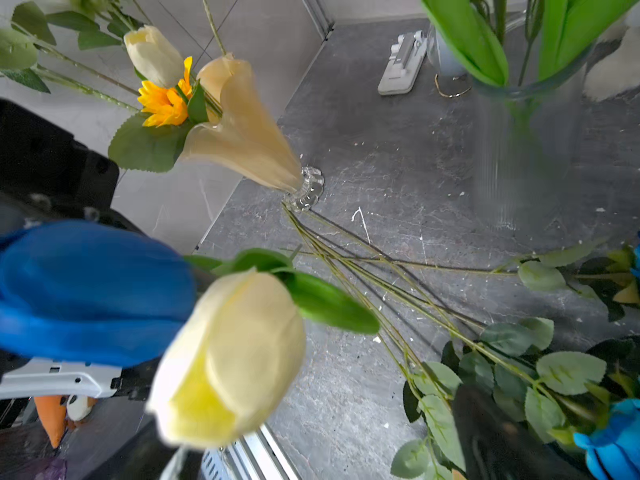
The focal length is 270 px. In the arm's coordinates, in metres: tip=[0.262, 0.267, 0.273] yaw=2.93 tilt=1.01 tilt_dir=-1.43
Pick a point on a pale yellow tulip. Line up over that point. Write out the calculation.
Pale yellow tulip: at (210, 399)
Going straight down, the gripper lands at: (441, 387)
Gap right in the picture ≈ 0.000 m
Gap up in the picture ≈ 0.000 m
Picture right, in the arm's axes = (cos(yaw), sin(yaw)) = (cos(2.93), sin(2.93)) = (-0.978, 0.210)
Picture up, in the arm's axes = (-sin(yaw), cos(yaw)) = (-0.210, -0.978)
Move = gap right × picture right + gap up × picture up = 0.000 × (-0.978, 0.210) + 0.000 × (-0.210, -0.978) = (0.000, 0.000) m
Goal = tip + move = (0.262, 0.267) + (0.000, 0.000) = (0.262, 0.267) m
Length of the move = √(0.000² + 0.000²) = 0.000 m
Already lined up (within 0.02 m)? 0.000 < 0.02, so yes
